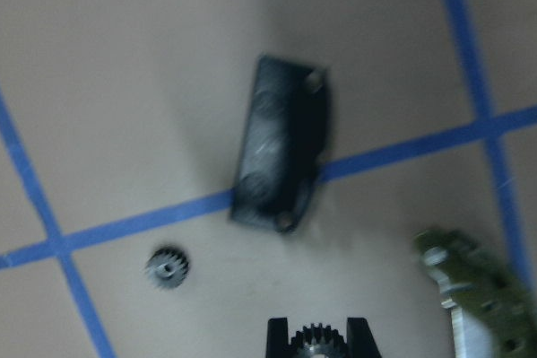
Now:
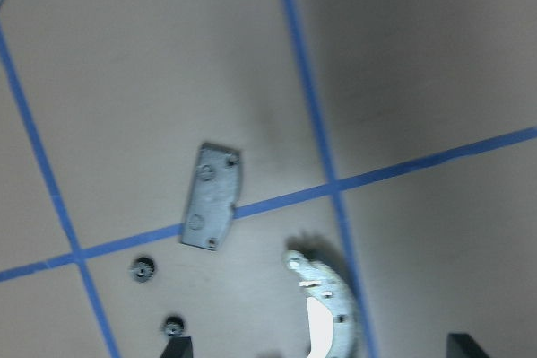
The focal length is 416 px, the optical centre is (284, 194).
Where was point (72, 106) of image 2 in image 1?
out of view
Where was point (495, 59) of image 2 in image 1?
out of view
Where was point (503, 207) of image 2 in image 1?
out of view
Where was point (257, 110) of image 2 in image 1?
out of view
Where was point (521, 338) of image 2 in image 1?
out of view
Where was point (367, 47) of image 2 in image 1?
out of view
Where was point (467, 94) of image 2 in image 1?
out of view
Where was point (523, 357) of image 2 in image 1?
out of view
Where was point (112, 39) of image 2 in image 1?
out of view
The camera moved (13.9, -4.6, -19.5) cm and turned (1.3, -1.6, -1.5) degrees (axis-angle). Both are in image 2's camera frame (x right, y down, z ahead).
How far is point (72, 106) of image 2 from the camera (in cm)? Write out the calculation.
In image 1: out of view, so can't triangulate
Depth ≈ 39.5 cm
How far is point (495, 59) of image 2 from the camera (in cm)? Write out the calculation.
In image 1: out of view, so can't triangulate
Depth ≈ 36.9 cm
